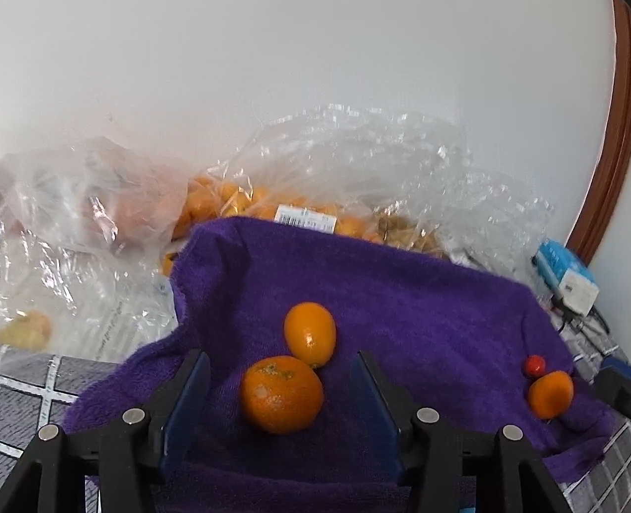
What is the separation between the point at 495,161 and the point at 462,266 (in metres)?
0.239

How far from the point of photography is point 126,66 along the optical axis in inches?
10.20

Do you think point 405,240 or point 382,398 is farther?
point 405,240

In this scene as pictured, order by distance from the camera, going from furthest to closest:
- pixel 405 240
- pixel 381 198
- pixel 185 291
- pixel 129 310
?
pixel 381 198 → pixel 405 240 → pixel 129 310 → pixel 185 291

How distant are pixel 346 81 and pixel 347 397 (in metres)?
0.329

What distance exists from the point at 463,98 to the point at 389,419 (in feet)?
1.382

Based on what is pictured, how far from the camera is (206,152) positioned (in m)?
0.336

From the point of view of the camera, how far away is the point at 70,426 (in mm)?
69

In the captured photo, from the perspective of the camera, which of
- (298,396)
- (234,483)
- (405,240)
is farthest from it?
(405,240)

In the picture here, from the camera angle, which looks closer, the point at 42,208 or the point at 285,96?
the point at 42,208

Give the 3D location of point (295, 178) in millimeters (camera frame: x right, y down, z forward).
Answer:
(-19, -81, 309)

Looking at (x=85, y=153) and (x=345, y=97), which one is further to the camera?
(x=345, y=97)

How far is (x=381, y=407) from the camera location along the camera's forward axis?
0.083 metres

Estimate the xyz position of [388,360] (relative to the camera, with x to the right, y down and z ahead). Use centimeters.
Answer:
(5.1, 7.0, 19.8)

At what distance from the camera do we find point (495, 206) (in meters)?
0.352

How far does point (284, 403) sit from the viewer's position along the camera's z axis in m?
0.126

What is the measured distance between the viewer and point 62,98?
0.251 m

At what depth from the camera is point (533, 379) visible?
206 mm

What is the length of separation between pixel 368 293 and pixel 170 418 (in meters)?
0.208

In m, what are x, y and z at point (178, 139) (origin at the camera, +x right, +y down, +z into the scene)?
(-0.160, -0.144, 0.322)

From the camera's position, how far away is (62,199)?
0.567 feet

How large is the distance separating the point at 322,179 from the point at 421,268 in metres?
0.137

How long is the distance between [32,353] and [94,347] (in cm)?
4.3
